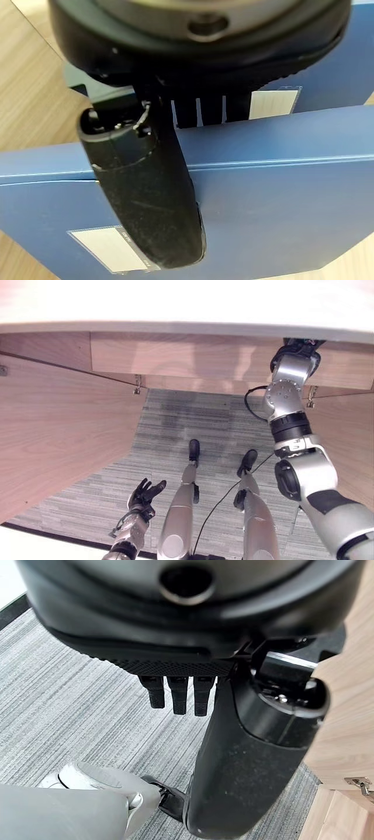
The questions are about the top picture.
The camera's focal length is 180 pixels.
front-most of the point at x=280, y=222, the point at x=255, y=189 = point at x=255, y=189
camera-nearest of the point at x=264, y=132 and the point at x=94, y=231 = point at x=264, y=132
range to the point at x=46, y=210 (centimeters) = 11.3
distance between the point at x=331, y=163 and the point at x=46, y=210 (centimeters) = 16.5
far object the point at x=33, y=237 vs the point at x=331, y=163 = point at x=33, y=237
